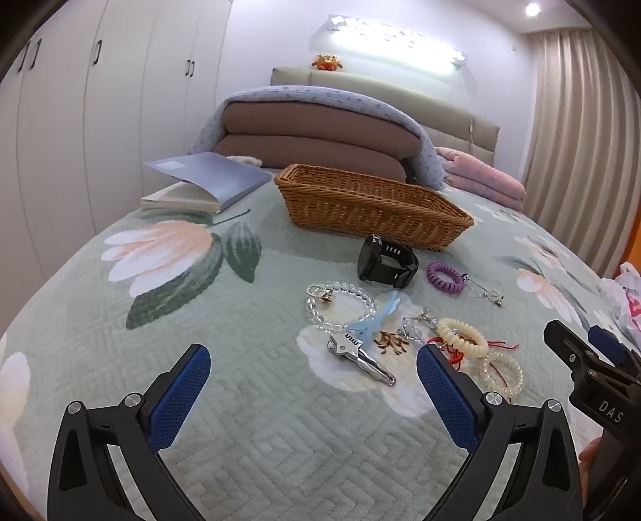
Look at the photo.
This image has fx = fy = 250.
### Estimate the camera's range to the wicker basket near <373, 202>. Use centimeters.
28.0 cm or so.

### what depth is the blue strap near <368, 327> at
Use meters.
The blue strap near <368, 327> sits about 0.176 m away.

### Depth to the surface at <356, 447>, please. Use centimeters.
It's roughly 11.1 cm from the lens.

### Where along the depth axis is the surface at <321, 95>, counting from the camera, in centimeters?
Somewhere near 59.4 cm.

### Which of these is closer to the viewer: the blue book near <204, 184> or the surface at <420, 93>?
The closer one is the blue book near <204, 184>.

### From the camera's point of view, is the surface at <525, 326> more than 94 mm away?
yes

